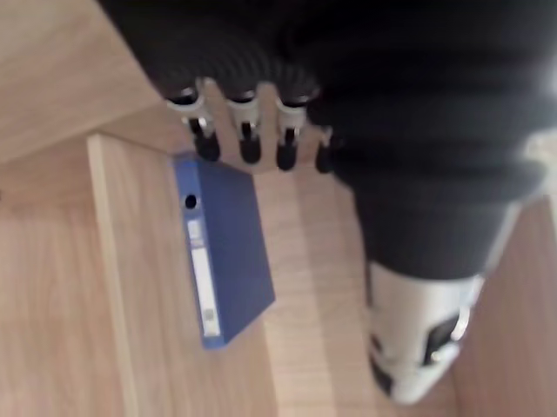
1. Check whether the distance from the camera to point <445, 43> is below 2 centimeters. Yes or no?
no
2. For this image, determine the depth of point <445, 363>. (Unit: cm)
Around 6.8 centimeters.
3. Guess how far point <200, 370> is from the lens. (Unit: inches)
Its depth is about 15.0 inches.
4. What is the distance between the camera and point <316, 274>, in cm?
I'd estimate 56.8 centimeters.
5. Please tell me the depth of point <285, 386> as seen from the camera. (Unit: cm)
Approximately 58.7 centimeters.
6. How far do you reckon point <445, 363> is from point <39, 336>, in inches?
Roughly 28.6 inches in a straight line.
